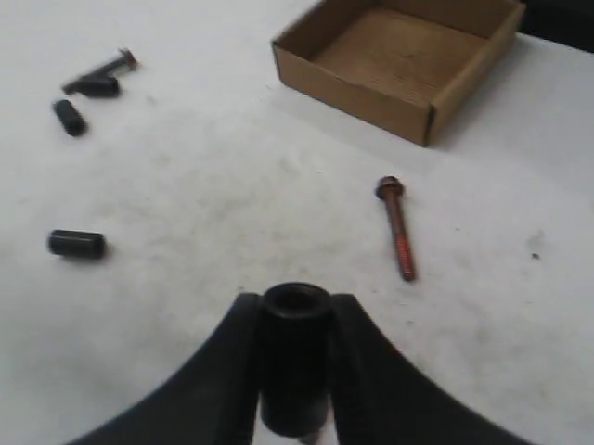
For the log: distance between the lone sleeve at [77, 244] and the bolt at [102, 67]?
=> 21.5 cm.
How far off is the black sleeve at [294, 362] from whoever took this picture?
=> 10.3 cm.
Report the depth value at the bolt at [102, 67].
=> 45.0 cm.
Compare the depth of the lone sleeve at [77, 244] and the surface at [551, 286]; which is closer to the camera?
=> The surface at [551, 286].
